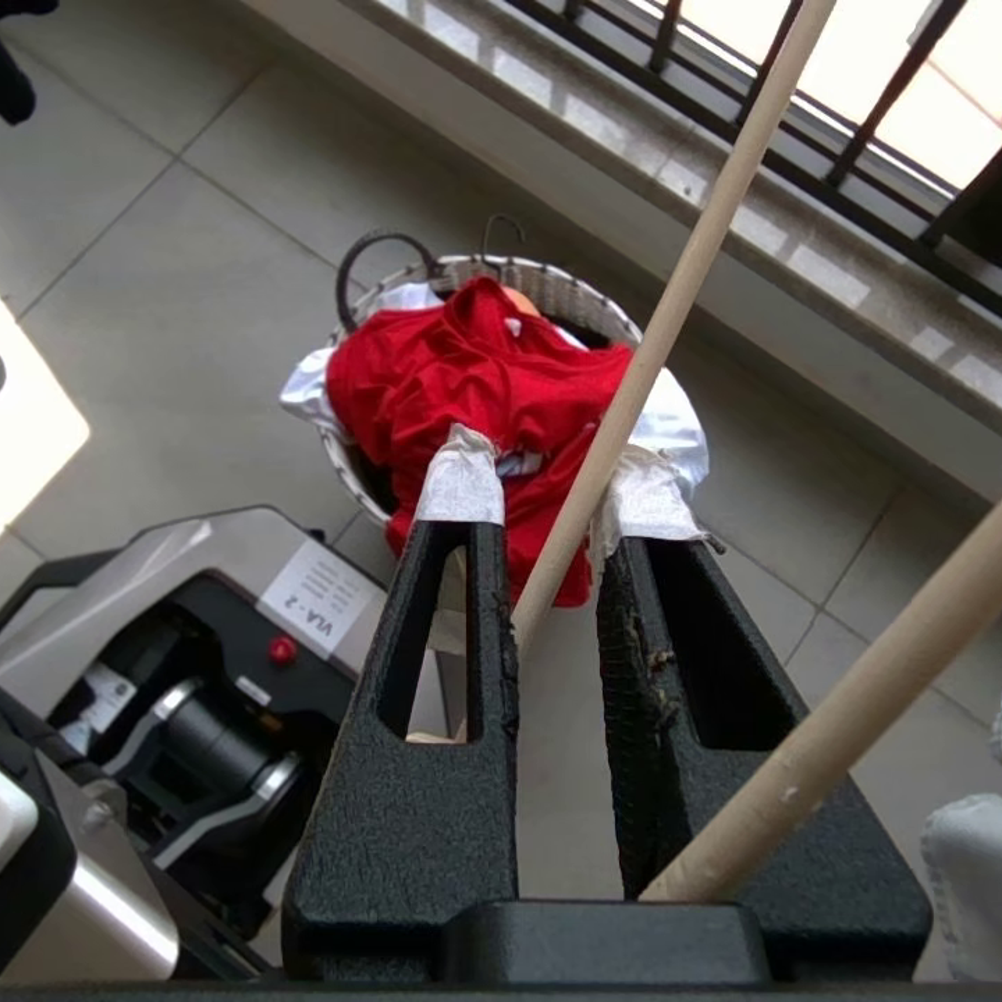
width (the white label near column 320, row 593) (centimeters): 10
